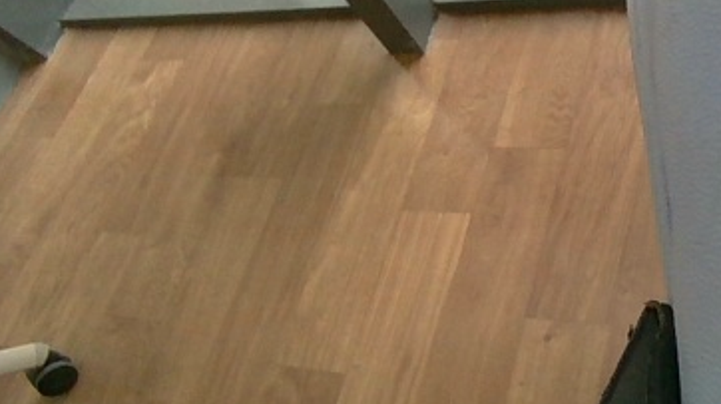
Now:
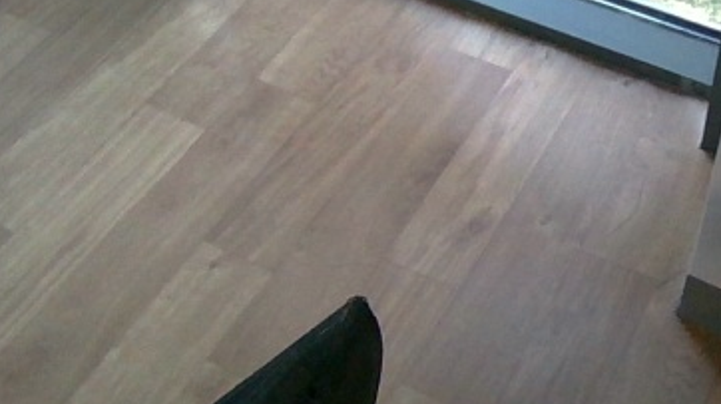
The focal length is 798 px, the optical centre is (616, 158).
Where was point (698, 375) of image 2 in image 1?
out of view
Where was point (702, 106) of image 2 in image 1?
out of view
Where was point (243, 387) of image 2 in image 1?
on the gripper
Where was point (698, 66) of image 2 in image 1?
out of view
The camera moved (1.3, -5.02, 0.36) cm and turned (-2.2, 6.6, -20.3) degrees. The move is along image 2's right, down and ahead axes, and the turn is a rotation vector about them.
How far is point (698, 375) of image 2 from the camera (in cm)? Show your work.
Same point in image 1: out of view, so can't triangulate
Estimated depth: about 85.6 cm
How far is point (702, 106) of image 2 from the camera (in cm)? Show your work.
Same point in image 1: out of view, so can't triangulate
Estimated depth: about 106.3 cm
